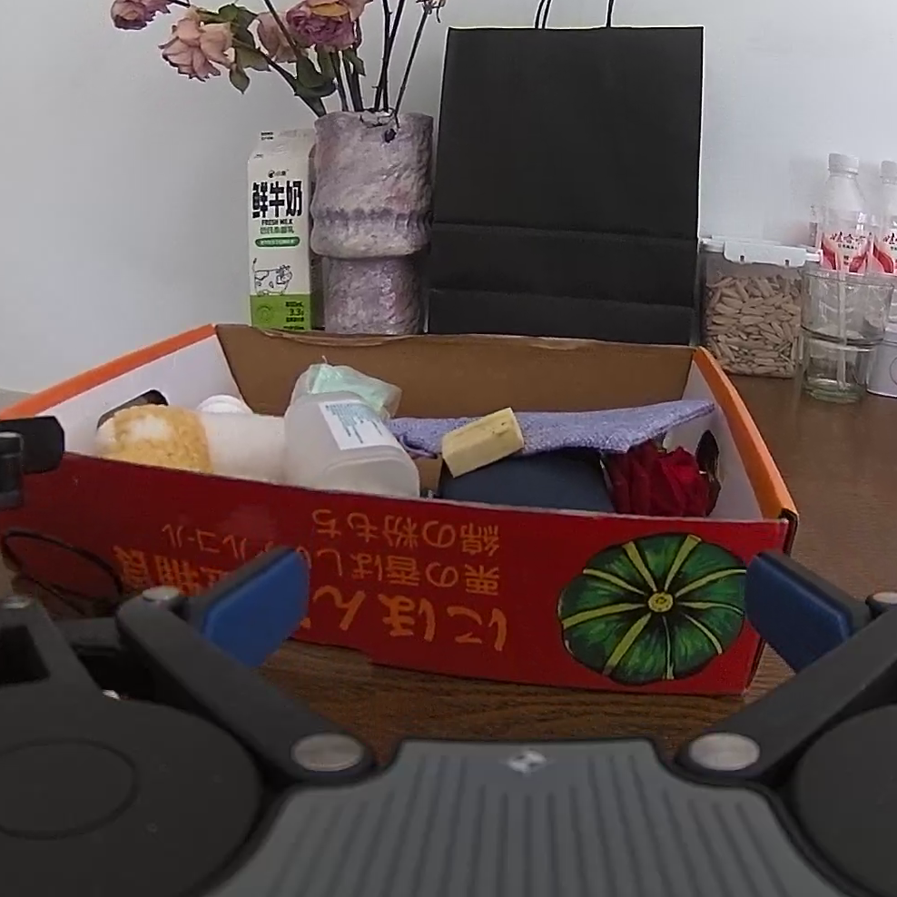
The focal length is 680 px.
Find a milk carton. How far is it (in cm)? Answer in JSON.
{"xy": [277, 228], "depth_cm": 70.3}
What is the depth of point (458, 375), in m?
0.43
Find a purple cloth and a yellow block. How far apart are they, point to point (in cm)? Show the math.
Purple cloth: at (572, 423), depth ≈ 28.1 cm
Yellow block: at (482, 438), depth ≈ 27.4 cm
Gap across the image ≈ 3.7 cm
Depth gap = 28.1 - 27.4 = 0.7 cm
Distance = √(gap across the image² + depth gap²) = √(3.7² + 0.7²) = 3.8 cm
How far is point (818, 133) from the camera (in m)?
0.66
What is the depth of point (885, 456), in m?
0.44
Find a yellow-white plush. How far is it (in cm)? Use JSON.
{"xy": [165, 438], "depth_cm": 28.4}
